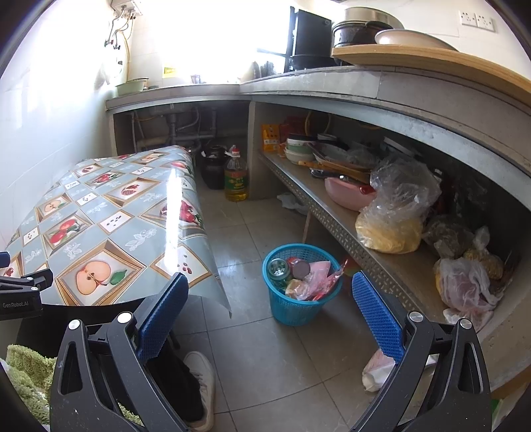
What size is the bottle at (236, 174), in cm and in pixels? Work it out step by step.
Physical size ≈ 35.8 cm
Edges: (236, 147), (236, 201)
Apparent size = 201 − 147 = 54 px
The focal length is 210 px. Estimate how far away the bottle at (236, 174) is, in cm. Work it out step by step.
Depth = focal length × physical size / apparent size = 210 × 35.8 / 54 = 139.2 cm
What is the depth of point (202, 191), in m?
1.441
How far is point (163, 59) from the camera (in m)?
1.196
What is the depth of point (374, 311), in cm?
8.3
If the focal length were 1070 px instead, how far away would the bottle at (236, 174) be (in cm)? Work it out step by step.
Depth = focal length × physical size / apparent size = 1070 × 35.8 / 54 = 709.4 cm
